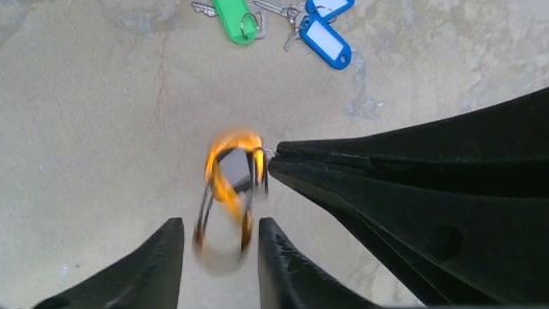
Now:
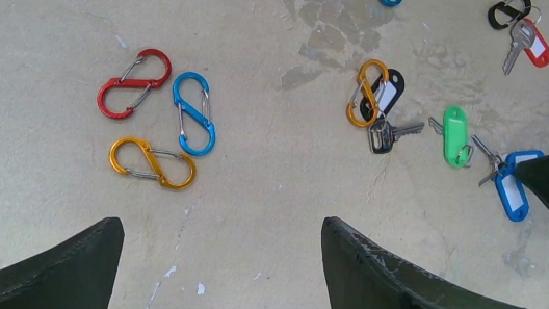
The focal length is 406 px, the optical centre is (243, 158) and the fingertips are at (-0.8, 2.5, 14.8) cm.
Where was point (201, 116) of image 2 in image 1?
out of view
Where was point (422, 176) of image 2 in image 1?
[213, 71]
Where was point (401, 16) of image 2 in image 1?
out of view
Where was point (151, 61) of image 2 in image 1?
out of view
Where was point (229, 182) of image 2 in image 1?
out of view
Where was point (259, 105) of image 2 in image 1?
out of view
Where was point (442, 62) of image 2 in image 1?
out of view
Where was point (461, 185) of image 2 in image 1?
[264, 60]
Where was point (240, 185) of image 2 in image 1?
out of view
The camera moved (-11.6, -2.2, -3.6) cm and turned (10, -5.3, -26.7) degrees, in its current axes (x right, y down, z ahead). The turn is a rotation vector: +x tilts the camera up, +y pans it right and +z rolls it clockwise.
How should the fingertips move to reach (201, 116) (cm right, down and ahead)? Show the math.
Match in image 1: out of view, so can't triangulate
Depth by eye: about 24.8 cm
Right of the camera = (x - centre x) * depth / focal length = (201 - 243) * 24.8 / 406 = -2.6 cm
Down from the camera = (y - centre y) * depth / focal length = (116 - 158) * 24.8 / 406 = -2.6 cm
From the fingertips = (right, down, depth) - fingertips = (-2.6, -2.6, 24.8) - (-0.8, 2.5, 14.8) = (-1.8, -5.1, 10.0) cm
Is that point where the fingertips would close? no
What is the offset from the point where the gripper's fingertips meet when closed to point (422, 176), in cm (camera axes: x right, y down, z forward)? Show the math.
Match in image 1: (213, 71)
Lens distortion: small
Corrected for the turn = (213, 71) rotated by (-10, 5.3, 26.7) degrees = (275, 145)
Parallax in x = 275 - 422 = -147 px
Pixels from centre = 275 - 243 = 32 px
Depth = (focal length * move right - pixels from centre * move ahead) / parallax = (406 * (-11.6) - 32 * (-3.6)) / (-147) = (-4709.6 - (-115.2)) / (-147) = -4594.4 / (-147) = 31.3 cm
Right of the camera = (x - centre x) * depth / focal length = (422 - 243) * 31.3 / 406 = 13.8 cm
Down from the camera = (y - centre y) * depth / focal length = (176 - 158) * 31.3 / 406 = 1.4 cm
From the fingertips = (right, down, depth) - fingertips = (13.8, 1.4, 31.3) - (-0.8, 2.5, 14.8) = (14.6, -1.1, 16.5) cm
Is that point where the fingertips would close? no
